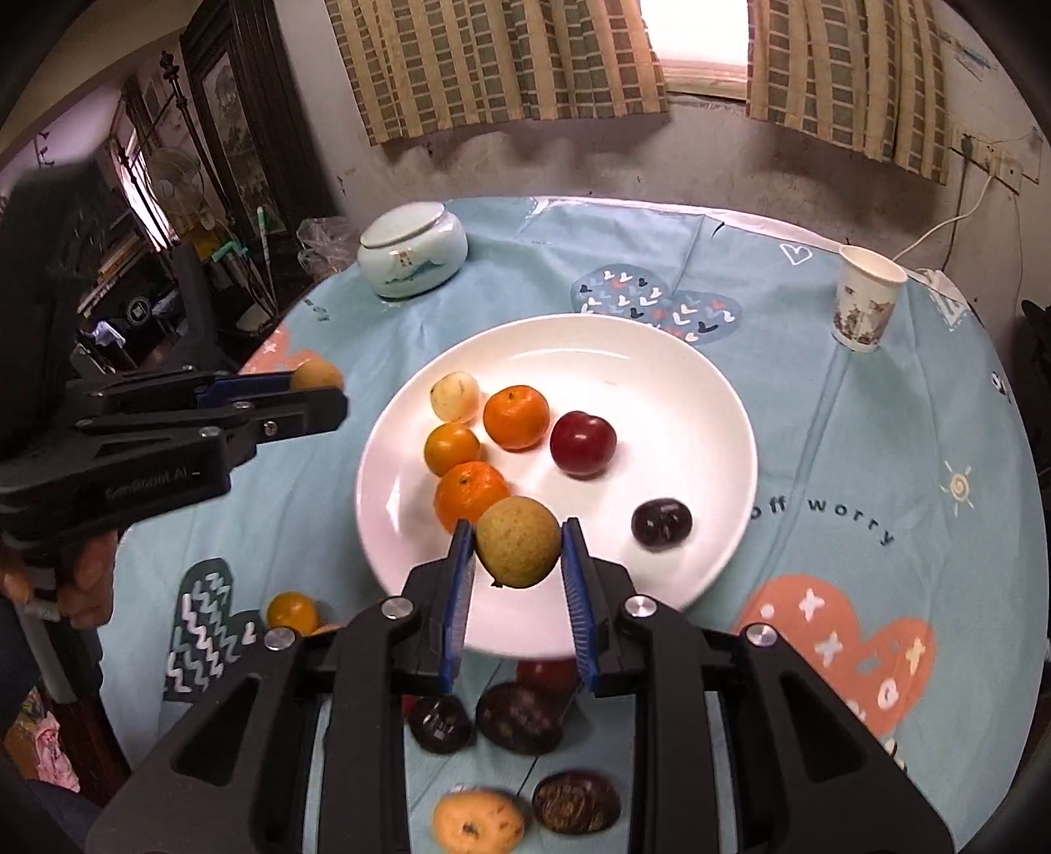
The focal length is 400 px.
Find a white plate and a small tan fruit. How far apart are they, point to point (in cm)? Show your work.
White plate: at (676, 416), depth ≈ 26.0 cm
Small tan fruit: at (516, 535), depth ≈ 10.9 cm
Gap in the image plane ≈ 11.3 cm
Depth gap = 26.0 - 10.9 = 15.1 cm
Total distance = sqrt(gap in the image plane^2 + depth gap^2) = sqrt(11.3^2 + 15.1^2) = 18.9 cm
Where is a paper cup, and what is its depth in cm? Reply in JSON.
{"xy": [855, 327], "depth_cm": 25.7}
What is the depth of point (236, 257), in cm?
129.9
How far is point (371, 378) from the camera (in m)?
0.37
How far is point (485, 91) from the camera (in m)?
0.70
